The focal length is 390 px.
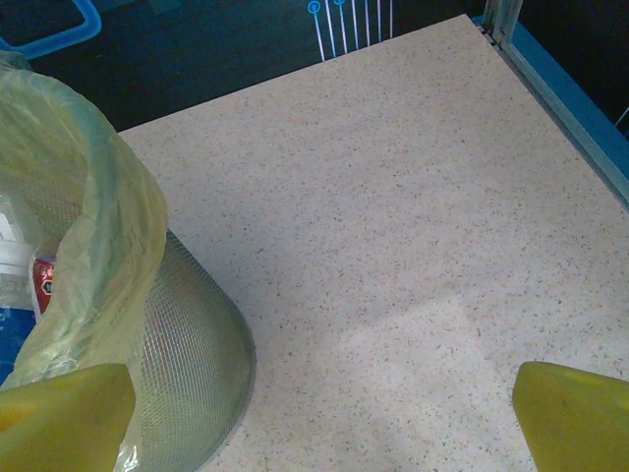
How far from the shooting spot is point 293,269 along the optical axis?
1.455 feet

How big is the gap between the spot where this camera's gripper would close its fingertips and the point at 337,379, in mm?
308

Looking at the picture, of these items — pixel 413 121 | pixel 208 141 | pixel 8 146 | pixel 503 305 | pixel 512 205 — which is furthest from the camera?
pixel 208 141

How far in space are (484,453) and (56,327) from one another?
348 millimetres

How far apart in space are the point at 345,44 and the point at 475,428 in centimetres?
53.0

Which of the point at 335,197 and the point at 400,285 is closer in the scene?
the point at 400,285

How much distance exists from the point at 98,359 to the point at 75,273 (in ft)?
0.114

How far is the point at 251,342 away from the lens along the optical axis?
1.348 feet

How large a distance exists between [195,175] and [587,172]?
1.601 feet

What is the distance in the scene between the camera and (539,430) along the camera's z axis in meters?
0.085

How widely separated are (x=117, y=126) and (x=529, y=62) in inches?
24.48

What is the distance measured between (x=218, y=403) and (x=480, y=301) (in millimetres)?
270

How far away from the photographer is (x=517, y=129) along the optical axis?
1.567 ft

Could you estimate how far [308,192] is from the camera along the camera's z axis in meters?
0.488

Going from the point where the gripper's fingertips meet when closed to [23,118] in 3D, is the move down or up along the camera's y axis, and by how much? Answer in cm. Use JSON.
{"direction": "up", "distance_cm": 11.0}

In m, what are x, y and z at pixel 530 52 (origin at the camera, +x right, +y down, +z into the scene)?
(0.313, -0.273, 0.556)

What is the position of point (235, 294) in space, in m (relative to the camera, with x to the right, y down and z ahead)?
(-0.093, 0.063, 0.443)

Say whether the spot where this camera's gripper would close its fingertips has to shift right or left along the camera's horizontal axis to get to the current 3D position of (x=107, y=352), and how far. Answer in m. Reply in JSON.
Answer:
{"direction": "left", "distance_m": 0.085}

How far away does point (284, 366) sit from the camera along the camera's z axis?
0.397 meters

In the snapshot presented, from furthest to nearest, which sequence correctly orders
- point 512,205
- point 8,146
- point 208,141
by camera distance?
point 208,141, point 512,205, point 8,146

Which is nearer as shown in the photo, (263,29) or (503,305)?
(503,305)

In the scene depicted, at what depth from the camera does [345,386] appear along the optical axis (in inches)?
14.87

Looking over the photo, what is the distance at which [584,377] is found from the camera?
0.082m

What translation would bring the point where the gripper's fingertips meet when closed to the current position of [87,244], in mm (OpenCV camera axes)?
(-90, -33, 56)

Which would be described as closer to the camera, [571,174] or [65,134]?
[65,134]

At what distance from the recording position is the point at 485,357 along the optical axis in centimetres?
36.9

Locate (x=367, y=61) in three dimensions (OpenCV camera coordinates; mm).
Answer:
(77, -269, 576)
